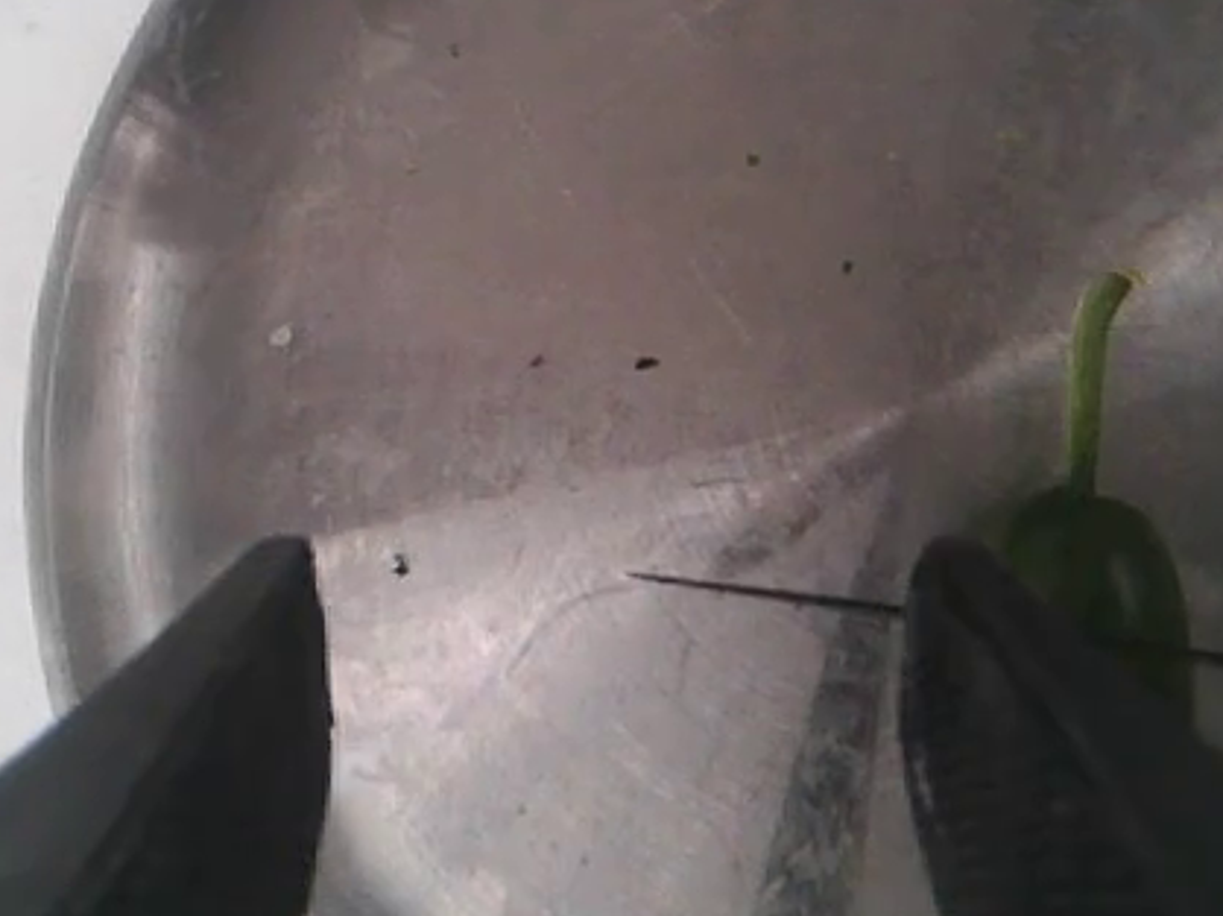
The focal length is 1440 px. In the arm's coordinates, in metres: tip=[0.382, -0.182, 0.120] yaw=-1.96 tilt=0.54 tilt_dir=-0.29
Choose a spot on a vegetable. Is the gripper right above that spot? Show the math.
Vegetable: pixel (1086, 551)
Where the gripper would land: (645, 595)
Offset right in the image ≈ 0.059 m
Offset up in the image ≈ 0.007 m
Image right, in the arm's axes = (cos(yaw), sin(yaw)) = (cos(-1.96), sin(-1.96)) = (-0.379, -0.925)
Image up, in the arm's axes = (-sin(yaw), cos(yaw)) = (0.925, -0.379)
Move = offset right × image right + offset up × image up = 0.059 × (-0.379, -0.925) + 0.007 × (0.925, -0.379) = (-0.016, -0.057) m
New position = tip + move = (0.382, -0.182) + (-0.016, -0.057) = (0.366, -0.239) m
Length of the move = √((-0.016)² + (-0.057)²) = 0.059 m
Lined up (within 0.02 m)? 0.059 ≥ 0.02, so no
